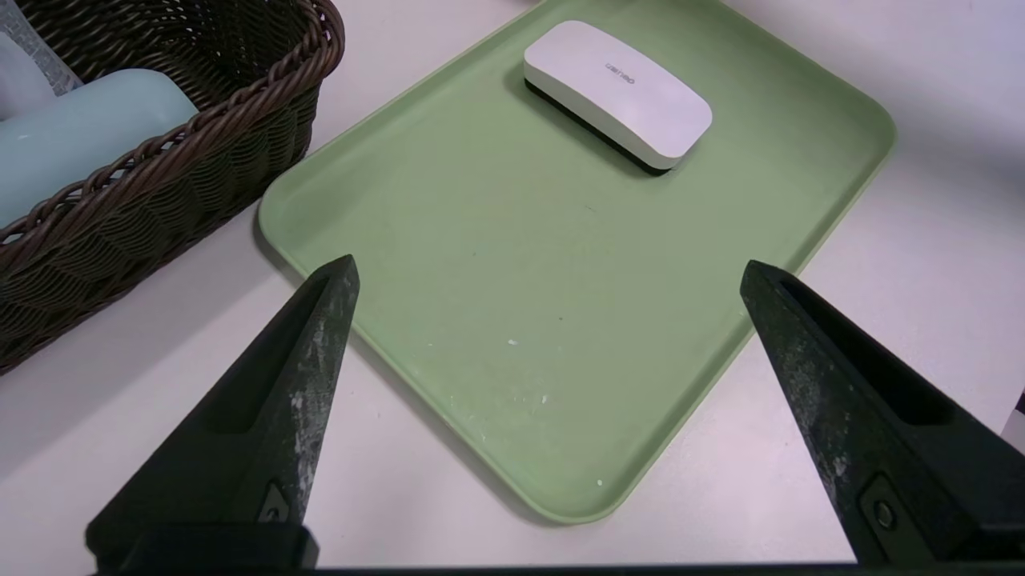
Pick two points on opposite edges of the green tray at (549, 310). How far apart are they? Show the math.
True size: about 26.9 cm
Opposite edges: (420, 83), (746, 338)
Size in the image = sqrt((746 - 420)^2 + (338 - 83)^2) = 414 px
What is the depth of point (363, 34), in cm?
38.7
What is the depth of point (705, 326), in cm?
30.3
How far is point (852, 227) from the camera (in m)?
0.342
